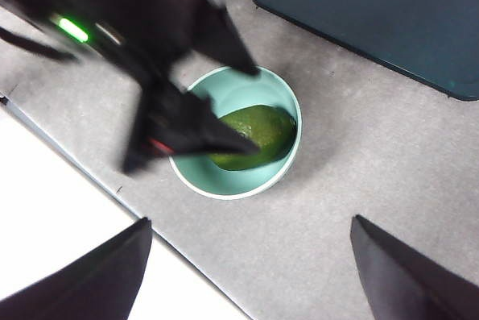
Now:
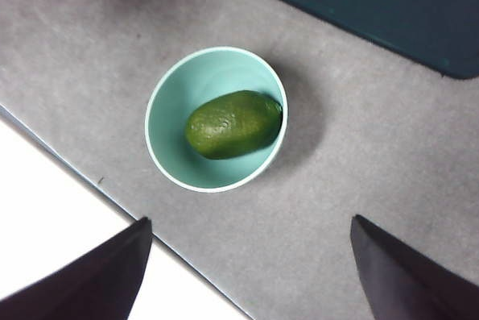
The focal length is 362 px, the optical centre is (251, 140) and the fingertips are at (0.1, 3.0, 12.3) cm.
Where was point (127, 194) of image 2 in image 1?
[144, 203]
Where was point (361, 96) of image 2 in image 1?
[371, 114]
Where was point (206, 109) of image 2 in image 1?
[224, 121]
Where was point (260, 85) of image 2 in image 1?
[276, 101]
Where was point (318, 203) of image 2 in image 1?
[328, 215]
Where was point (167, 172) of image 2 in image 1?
[184, 178]
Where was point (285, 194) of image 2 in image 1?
[297, 206]
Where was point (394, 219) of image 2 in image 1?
[402, 232]
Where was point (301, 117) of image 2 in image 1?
[313, 132]
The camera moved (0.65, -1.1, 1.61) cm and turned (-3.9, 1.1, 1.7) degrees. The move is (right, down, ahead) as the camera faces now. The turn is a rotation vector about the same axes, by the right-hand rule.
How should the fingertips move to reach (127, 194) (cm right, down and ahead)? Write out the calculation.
Same point in image 1: (144, 203)
Lens distortion: small
With the camera's turn undone = (144, 203) rotated by (3.9, -1.1, -1.7) degrees = (139, 181)
Shift in y = 181 − 194 = -13 px
Pixels from centre = 181 − 140 = 41 px
Depth = (focal length × move down − pixels from centre × move ahead) ÷ shift = (362 × (-1.1) − 41 × 1.61) ÷ (-13) = (-398.2 − 66.01) ÷ (-13) = -464.21 ÷ (-13) = 35.7 cm
Right of the camera = (x − centre x) × depth ÷ focal length = (127 − 251) × 35.7 ÷ 362 = -12.2 cm
Down from the camera = (y − centre y) × depth ÷ focal length = (194 − 140) × 35.7 ÷ 362 = 5.3 cm
Offset = (right, down, depth) − fingertips = (-12.2, 5.3, 35.7) − (0.1, 3.0, 12.3) = (-12.3, 2.3, 23.4) cm
Between the fingers? no
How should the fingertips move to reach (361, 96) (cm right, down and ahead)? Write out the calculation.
Same point in image 1: (371, 114)
Lens distortion: small
With the camera's turn undone = (371, 114) rotated by (3.9, -1.1, -1.7) degrees = (363, 86)
Shift in y = 86 − 96 = -10 px
Pixels from centre = 86 − 140 = -54 px
Depth = (focal length × move down − pixels from centre × move ahead) ÷ shift = (362 × (-1.1) − (-54) × 1.61) ÷ (-10) = (-398.2 − (-86.94)) ÷ (-10) = -311.26 ÷ (-10) = 31.1 cm
Right of the camera = (x − centre x) × depth ÷ focal length = (361 − 251) × 31.1 ÷ 362 = 9.5 cm
Down from the camera = (y − centre y) × depth ÷ focal length = (96 − 140) × 31.1 ÷ 362 = -3.8 cm
Offset = (right, down, depth) − fingertips = (9.5, -3.8, 31.1) − (0.1, 3.0, 12.3) = (9.4, -6.8, 18.8) cm
Between the fingers? no
